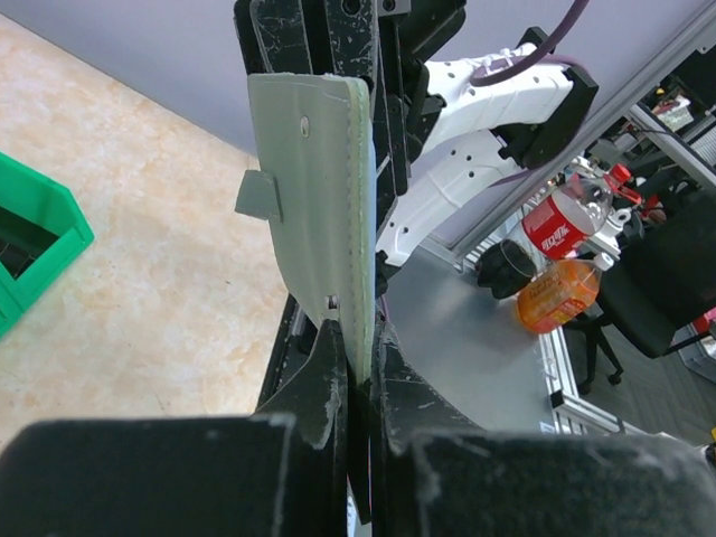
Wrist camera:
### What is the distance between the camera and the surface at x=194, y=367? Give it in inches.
21.7

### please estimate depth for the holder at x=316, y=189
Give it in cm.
12.6

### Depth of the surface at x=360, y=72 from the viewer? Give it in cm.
20.0

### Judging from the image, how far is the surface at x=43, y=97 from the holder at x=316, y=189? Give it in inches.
28.3

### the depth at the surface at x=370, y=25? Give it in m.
0.198

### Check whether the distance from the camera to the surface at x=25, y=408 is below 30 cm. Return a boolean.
false

